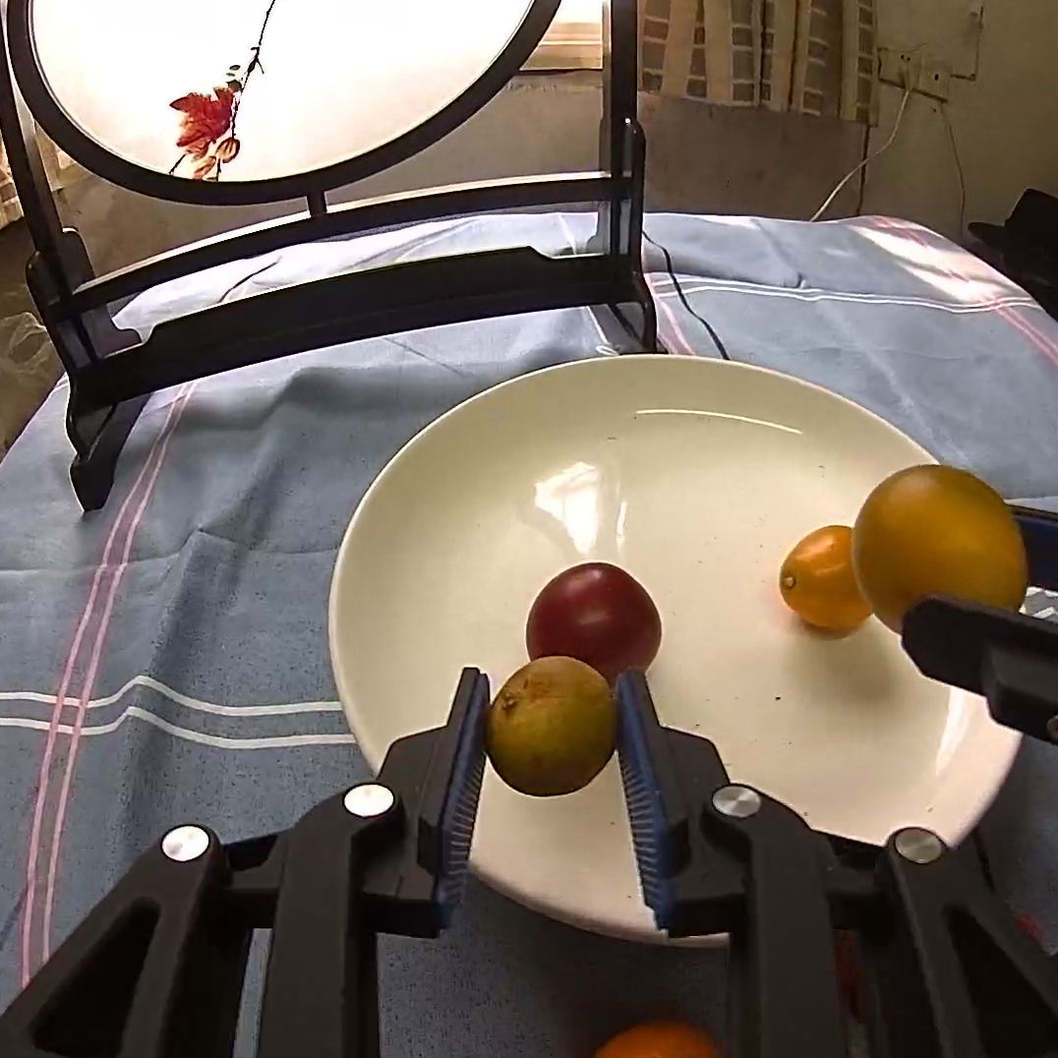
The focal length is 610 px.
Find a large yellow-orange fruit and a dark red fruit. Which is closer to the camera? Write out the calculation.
Large yellow-orange fruit: at (937, 552), depth ~ 9.6 cm
Dark red fruit: at (594, 620), depth ~ 17.5 cm
Compare the depths: 9.6 < 17.5
Closer: large yellow-orange fruit
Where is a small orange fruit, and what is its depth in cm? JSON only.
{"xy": [825, 578], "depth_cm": 19.0}
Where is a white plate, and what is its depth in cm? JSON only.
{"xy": [461, 522], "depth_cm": 24.2}
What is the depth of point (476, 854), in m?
0.134
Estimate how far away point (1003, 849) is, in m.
0.144
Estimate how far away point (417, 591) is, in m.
0.215
